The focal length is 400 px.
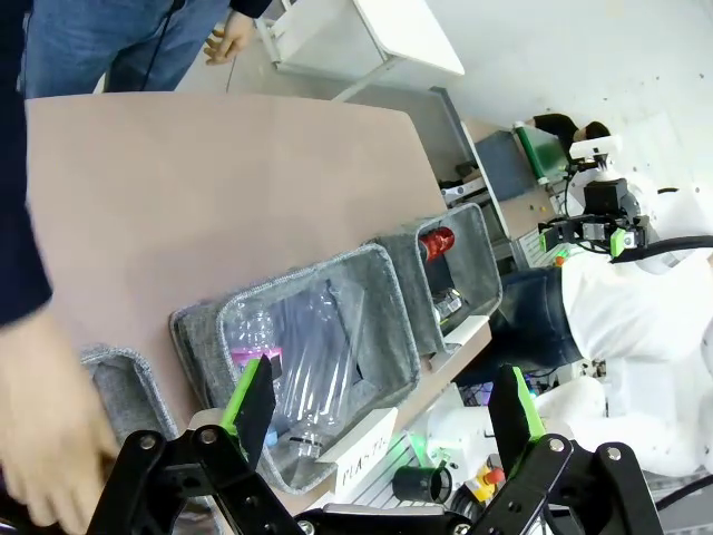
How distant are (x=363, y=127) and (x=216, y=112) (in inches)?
12.88

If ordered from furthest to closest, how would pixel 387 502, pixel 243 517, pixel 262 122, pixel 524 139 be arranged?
pixel 524 139 > pixel 387 502 > pixel 262 122 > pixel 243 517

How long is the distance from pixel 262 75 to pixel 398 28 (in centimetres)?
93.1

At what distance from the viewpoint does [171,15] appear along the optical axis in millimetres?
433

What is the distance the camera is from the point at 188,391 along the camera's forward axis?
41.2 centimetres

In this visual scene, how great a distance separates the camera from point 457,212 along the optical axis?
2.377 ft

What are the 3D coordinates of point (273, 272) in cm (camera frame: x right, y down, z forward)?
(-10.0, -0.5, 53.9)

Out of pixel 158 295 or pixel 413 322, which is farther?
pixel 413 322

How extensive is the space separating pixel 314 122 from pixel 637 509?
0.68 m

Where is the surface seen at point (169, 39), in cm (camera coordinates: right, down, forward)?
(-27.0, -36.0, 50.0)

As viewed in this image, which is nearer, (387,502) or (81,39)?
(81,39)

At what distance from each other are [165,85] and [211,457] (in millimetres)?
717

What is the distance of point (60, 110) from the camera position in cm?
35.2

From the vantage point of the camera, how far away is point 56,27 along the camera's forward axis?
0.33 m

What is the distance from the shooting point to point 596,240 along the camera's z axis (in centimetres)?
49.5

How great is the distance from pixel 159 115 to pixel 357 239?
368 mm

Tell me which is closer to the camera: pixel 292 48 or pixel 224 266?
pixel 224 266

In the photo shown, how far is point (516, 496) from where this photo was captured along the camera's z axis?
0.241ft

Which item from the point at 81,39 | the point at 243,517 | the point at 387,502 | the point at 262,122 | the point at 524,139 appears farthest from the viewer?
the point at 524,139

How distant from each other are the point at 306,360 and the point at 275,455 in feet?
0.45

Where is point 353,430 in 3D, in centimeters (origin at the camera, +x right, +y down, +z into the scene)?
(0.8, 20.4, 50.7)

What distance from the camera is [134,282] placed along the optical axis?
0.40m

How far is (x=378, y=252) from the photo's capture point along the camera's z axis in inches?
21.51
